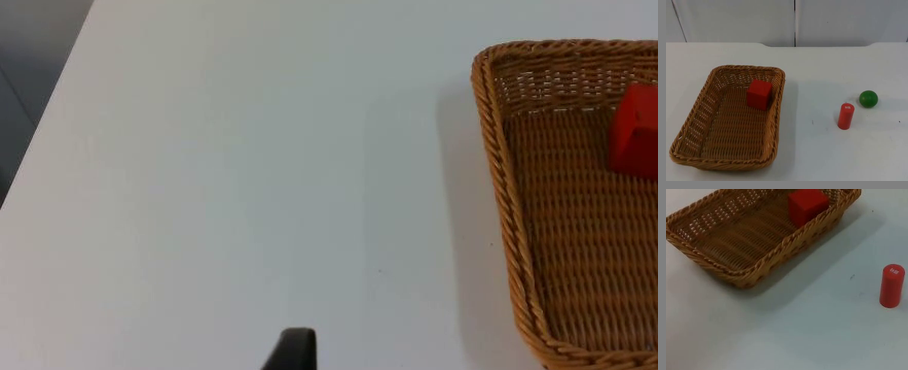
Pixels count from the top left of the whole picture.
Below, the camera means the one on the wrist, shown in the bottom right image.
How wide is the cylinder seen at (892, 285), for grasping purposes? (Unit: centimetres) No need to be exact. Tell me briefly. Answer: A gripper closing on the cylinder seen at (892, 285) needs an opening of about 3 cm.
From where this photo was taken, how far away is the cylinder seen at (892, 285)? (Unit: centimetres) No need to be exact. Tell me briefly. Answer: Along the camera's viewing axis, the cylinder seen at (892, 285) is 48 cm out.
